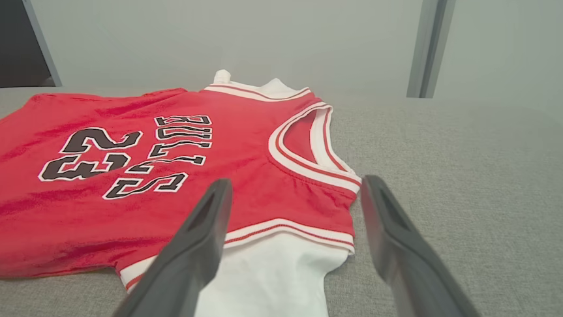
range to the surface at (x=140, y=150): 13 inches
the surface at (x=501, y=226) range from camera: 10 inches
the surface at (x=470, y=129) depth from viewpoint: 15 inches
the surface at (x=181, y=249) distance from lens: 3 inches
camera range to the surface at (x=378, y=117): 16 inches
